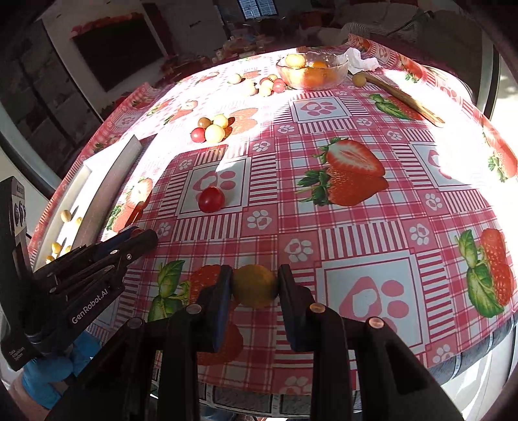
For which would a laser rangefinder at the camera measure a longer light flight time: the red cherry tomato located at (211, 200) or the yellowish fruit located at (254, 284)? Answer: the red cherry tomato
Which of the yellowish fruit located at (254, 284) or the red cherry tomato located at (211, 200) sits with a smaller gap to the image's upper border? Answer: the red cherry tomato
